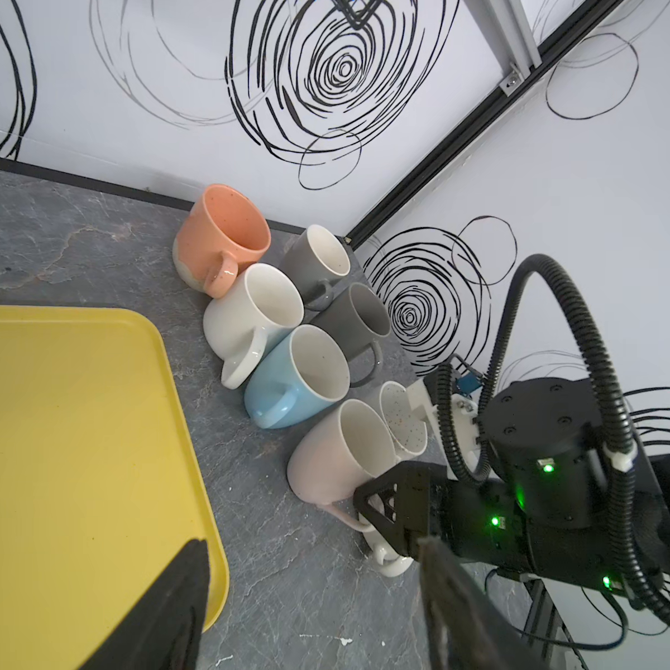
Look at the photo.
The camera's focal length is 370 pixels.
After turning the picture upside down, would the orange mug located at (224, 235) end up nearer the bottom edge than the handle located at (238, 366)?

yes

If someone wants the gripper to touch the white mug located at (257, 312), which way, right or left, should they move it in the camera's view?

left

